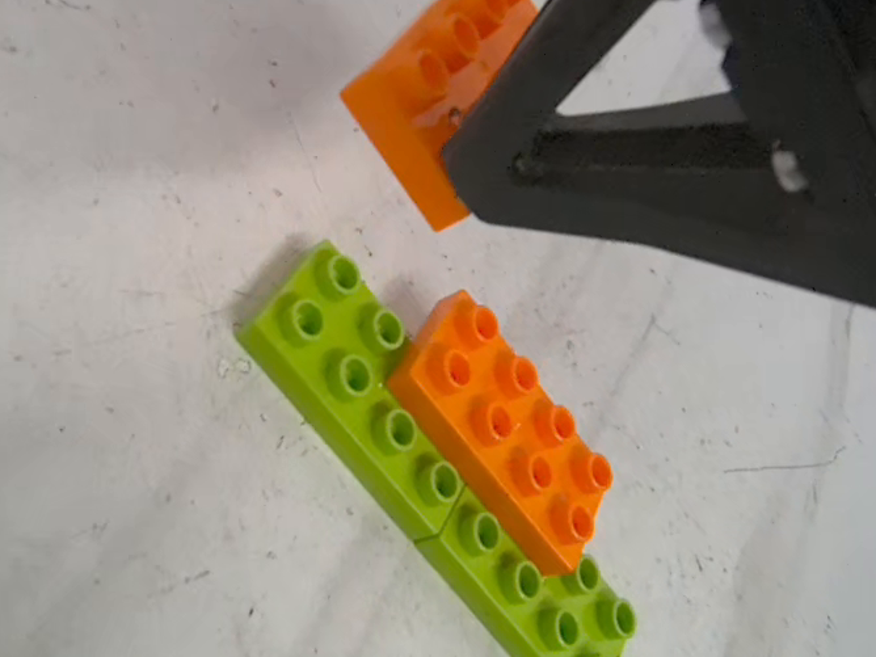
Depth reading at the orange brick at pixel [463, 382]? (in centimetres) Use a full sentence.
The orange brick at pixel [463, 382] has a depth from the camera of 20.3 centimetres.
In the real world, how long is the orange brick at pixel [463, 382]? (in centimetres) Use a full sentence.
At full length, the orange brick at pixel [463, 382] measures close to 6.5 centimetres.
Camera-to-lime-green brick at pixel [323, 337] range? (in centimetres) Use a full sentence.
The z-distance from the camera to the lime-green brick at pixel [323, 337] is 19.8 centimetres.
Please compute the straight-line distance between the lime-green brick at pixel [323, 337] and the orange brick at pixel [463, 382]. (in centimetres) Use a full sentence.
From the lime-green brick at pixel [323, 337] to the orange brick at pixel [463, 382] it is 3.4 centimetres.
